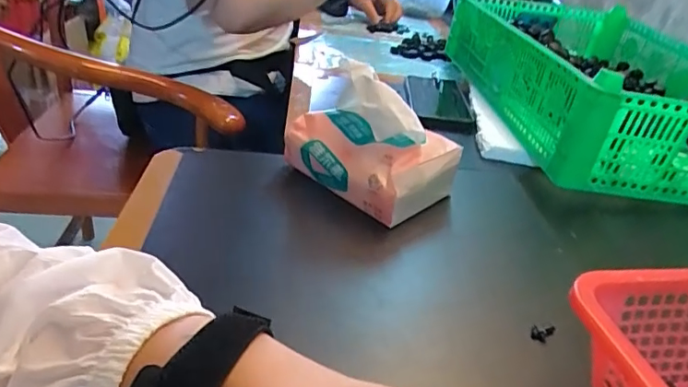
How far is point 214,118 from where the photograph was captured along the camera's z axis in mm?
813

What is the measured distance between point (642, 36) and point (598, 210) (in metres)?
0.45

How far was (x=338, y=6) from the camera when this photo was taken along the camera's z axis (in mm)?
1007

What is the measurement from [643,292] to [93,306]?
0.920 ft

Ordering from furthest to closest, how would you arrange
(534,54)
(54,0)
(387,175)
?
1. (54,0)
2. (534,54)
3. (387,175)

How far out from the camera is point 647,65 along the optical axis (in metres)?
0.79

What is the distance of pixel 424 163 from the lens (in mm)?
433

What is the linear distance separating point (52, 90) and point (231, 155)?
1.42 m

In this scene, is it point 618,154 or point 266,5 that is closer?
point 618,154

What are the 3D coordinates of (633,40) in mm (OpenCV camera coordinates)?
(461, -245, 819)

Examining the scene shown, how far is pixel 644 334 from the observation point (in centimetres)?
29.4

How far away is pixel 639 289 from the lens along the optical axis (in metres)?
0.28

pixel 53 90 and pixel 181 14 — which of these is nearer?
pixel 181 14

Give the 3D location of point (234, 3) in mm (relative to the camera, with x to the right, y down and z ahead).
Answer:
(-171, -299, 806)

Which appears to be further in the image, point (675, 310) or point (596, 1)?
point (596, 1)

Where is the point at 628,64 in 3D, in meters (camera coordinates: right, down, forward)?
(0.453, -0.206, 0.819)

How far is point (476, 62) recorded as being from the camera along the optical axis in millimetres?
782

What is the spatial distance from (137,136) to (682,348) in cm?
99.9

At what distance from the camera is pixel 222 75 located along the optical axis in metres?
0.93

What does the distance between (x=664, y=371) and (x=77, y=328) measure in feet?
1.05

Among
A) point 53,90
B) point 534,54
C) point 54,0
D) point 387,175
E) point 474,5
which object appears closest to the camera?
point 387,175

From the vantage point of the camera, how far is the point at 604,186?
50.7cm

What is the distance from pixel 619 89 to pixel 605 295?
24.9cm
